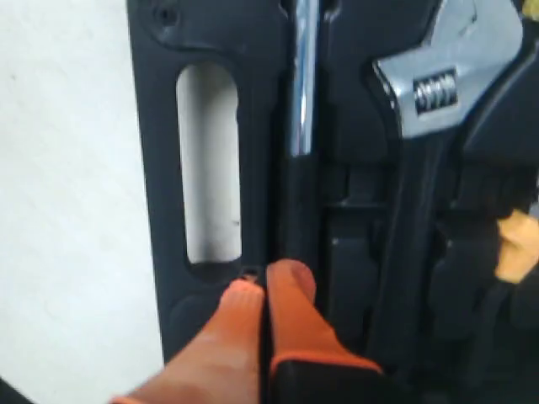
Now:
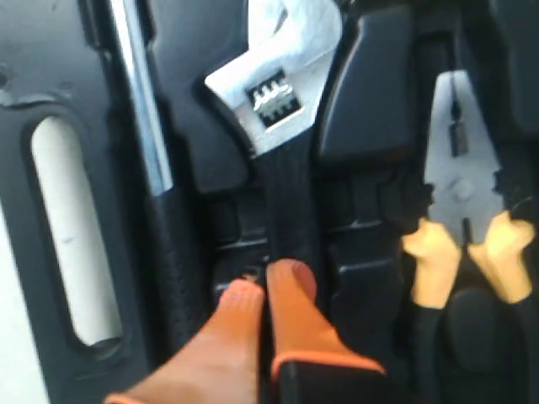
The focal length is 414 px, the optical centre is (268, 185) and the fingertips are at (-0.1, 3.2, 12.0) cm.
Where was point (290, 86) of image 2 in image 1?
[455, 84]
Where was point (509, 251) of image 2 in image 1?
out of view
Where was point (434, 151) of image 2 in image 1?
out of view
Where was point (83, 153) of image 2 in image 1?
[238, 104]
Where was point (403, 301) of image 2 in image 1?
[490, 274]
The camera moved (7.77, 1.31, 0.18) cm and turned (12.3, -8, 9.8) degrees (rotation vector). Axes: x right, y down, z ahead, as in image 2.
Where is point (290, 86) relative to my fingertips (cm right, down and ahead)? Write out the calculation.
Same point in image 1: (455, 84)
Lens distortion: small
Corrected for the turn = (455, 84) rotated by (-12.3, 8, -9.8) degrees = (507, 134)
Shift in x = 507 - 290 = 217 px
Pixels from centre = 507 - 268 = 239 px
Depth = (focal length * move right - pixels from centre * move ahead) / shift = (414 * 7.77 - 239 * 0.18) / 217 = (3216.78 - 43.02) / 217 = 3173.76 / 217 = 14.6 cm
Right of the camera = (x - centre x) * depth / focal length = (290 - 268) * 14.6 / 414 = 0.8 cm
Down from the camera = (y - centre y) * depth / focal length = (86 - 185) * 14.6 / 414 = -3.5 cm
Offset = (right, down, depth) - fingertips = (0.8, -3.5, 14.6) - (-0.1, 3.2, 12.0) = (0.9, -6.7, 2.6) cm
Between the fingers? no
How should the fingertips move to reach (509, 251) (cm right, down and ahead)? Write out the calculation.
Same point in image 1: out of view, so can't triangulate
Estimated depth ≈ 14.1 cm
Right of the camera = (x - centre x) * depth / focal length = (509 - 268) * 14.1 / 414 = 8.2 cm
Down from the camera = (y - centre y) * depth / focal length = (251 - 185) * 14.1 / 414 = 2.2 cm
Offset = (right, down, depth) - fingertips = (8.2, 2.2, 14.1) - (-0.1, 3.2, 12.0) = (8.3, -1.0, 2.1) cm
Between the fingers? no
